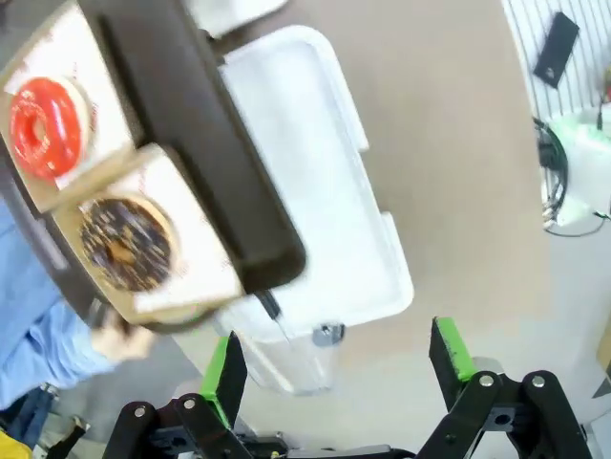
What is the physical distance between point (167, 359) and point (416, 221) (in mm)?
2085

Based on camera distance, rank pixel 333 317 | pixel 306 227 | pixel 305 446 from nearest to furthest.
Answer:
pixel 306 227
pixel 333 317
pixel 305 446

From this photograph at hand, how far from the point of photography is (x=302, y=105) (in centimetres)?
42.9

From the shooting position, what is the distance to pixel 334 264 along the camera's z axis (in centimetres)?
53.6

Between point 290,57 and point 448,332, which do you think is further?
point 290,57

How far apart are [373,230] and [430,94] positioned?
0.690 feet

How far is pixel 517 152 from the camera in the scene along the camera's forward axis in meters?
0.43

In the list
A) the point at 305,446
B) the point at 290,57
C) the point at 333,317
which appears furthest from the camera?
the point at 305,446

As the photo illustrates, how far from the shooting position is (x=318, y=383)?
41.5cm

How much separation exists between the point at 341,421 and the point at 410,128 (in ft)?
7.28

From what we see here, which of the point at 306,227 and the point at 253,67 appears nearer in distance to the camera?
the point at 253,67

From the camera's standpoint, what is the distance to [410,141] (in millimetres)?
443

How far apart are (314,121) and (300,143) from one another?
0.04 metres

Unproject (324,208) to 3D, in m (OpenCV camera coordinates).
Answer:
(0.029, -0.036, 0.495)

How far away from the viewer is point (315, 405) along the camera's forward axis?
6.818ft

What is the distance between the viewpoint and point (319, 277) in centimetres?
55.0

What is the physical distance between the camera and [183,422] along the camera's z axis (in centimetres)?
8.4

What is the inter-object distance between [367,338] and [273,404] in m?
1.81

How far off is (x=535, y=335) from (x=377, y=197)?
1.65 m

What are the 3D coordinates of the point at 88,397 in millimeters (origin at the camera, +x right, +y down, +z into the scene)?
(-2098, 1585, 2641)

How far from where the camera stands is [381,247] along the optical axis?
51.1 cm

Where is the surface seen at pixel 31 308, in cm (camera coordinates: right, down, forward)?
(-44.0, 12.0, 42.8)

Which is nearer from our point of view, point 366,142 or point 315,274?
point 366,142
